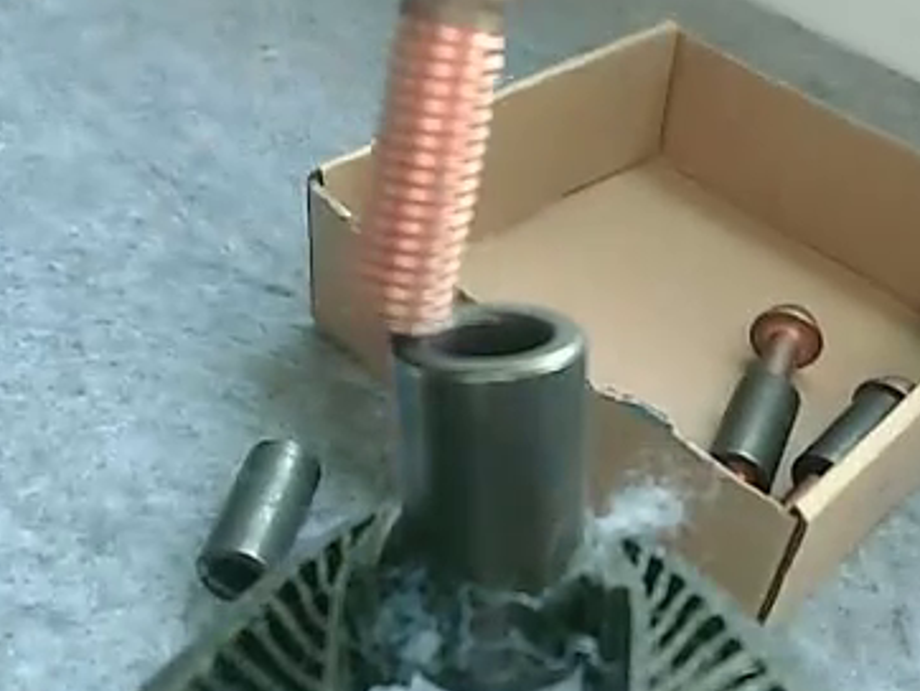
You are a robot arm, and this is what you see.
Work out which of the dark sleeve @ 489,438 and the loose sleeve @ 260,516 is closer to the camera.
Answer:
the dark sleeve
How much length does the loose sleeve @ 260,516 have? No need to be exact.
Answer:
4cm
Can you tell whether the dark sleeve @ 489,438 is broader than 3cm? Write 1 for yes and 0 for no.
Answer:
0
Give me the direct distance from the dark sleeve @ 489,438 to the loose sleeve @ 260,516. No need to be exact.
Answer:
17cm
